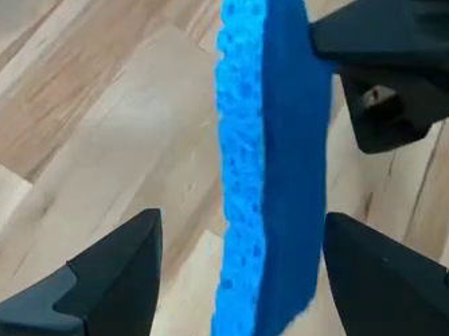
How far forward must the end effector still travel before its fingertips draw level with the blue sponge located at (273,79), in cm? 3.0
